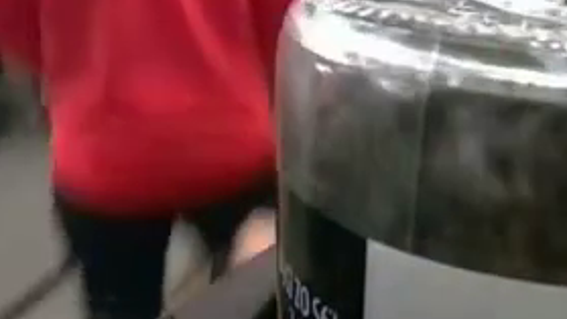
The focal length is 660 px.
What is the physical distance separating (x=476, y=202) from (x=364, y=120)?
0.012 meters

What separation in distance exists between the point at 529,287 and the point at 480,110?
1.6cm

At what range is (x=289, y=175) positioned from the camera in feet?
0.226

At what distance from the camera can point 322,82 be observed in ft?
0.200

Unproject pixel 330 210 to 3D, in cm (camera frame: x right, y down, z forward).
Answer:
(0.5, 0.5, 6.3)

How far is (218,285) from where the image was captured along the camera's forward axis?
87mm

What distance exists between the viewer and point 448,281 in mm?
56

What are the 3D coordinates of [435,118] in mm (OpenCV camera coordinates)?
(12, -3, 53)

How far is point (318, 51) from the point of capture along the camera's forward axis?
62 mm

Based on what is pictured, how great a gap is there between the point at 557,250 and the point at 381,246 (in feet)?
0.052

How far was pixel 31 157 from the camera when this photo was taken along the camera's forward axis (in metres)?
3.726

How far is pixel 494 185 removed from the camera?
0.052 metres

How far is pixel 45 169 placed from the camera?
11.703 feet

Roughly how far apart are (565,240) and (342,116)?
0.022 metres

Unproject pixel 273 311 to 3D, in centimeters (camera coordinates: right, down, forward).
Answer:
(-0.1, 1.8, 8.1)

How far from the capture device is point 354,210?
60 millimetres
